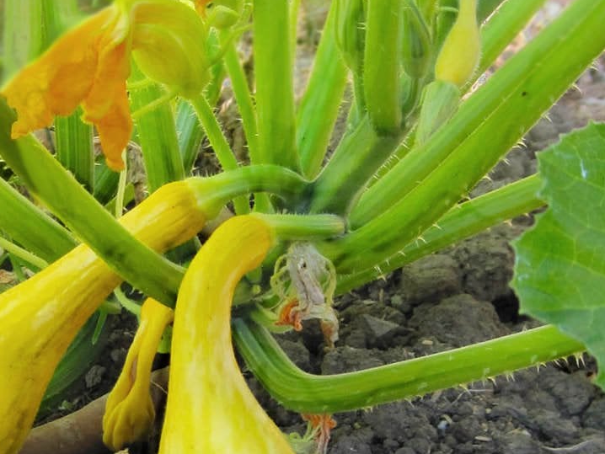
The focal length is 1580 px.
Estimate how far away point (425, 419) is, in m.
0.639
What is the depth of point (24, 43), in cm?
37.7
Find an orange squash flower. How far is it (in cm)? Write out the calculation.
Location: (109, 66)
Edges: (13, 125), (200, 18)
Size in pixels = sqrt((200 - 13)**2 + (125 - 18)**2) = 215 px
Actual size ~ 6.2 cm
Distance from the camera = focal length * actual size / size in pixels = 1580 * 6.2 / 215 = 45.6 cm
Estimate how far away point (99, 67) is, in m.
0.437
